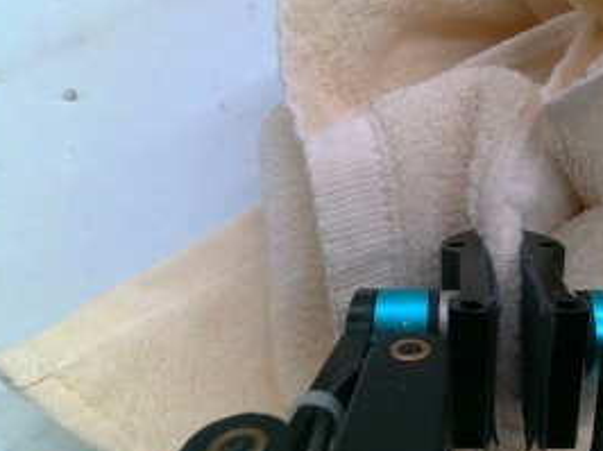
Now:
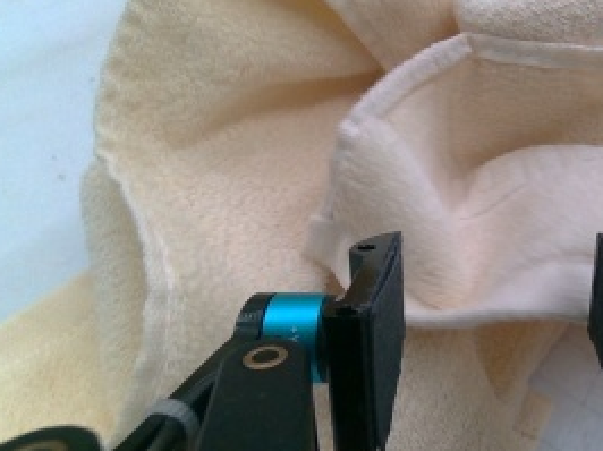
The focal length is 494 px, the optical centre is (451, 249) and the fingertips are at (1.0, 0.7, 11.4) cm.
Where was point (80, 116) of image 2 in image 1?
[240, 46]
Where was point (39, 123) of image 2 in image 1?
[202, 49]
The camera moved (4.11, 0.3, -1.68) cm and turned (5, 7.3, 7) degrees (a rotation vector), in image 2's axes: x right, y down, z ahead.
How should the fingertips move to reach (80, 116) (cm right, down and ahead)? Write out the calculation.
Same point in image 1: (240, 46)
Lens distortion: small
Without the rotation = (240, 46) rotated by (-5, -7.3, -7) degrees = (147, 115)
Disparity in x = 147 − 80 = 67 px
Pixels from centre = 147 − 451 = -304 px
Depth = (focal length × move right − pixels from centre × move ahead) / disparity = (494 × 4.11 − (-304) × (-1.68)) / 67 = (2030.34 − 510.72) / 67 = 1519.62 / 67 = 22.7 cm
Right of the camera ≈ -17.3 cm
Down from the camera ≈ -6.2 cm
From the fingertips = (right, down, depth) − fingertips = (-17.3, -6.2, 22.7) − (1.0, 0.7, 11.4) = (-18.3, -6.9, 11.3) cm
If I closed now, would that point be between the fingertips? no
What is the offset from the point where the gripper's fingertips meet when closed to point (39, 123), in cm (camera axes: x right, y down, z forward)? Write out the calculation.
Same point in image 1: (202, 49)
Lens distortion: small
Without the rotation = (202, 49) rotated by (-5, -7.3, -7) degrees = (104, 121)
Disparity in x = 104 − 39 = 65 px
Pixels from centre = 104 − 451 = -347 px
Depth = (focal length × move right − pixels from centre × move ahead) / disparity = (494 × 4.11 − (-347) × (-1.68)) / 65 = (2030.34 − 582.96) / 65 = 1447.38 / 65 = 22.3 cm
Right of the camera ≈ -18.8 cm
Down from the camera ≈ -5.8 cm
From the fingertips = (right, down, depth) − fingertips = (-18.8, -5.8, 22.3) − (1.0, 0.7, 11.4) = (-19.8, -6.5, 10.9) cm
If I closed now, would that point be between the fingertips? no
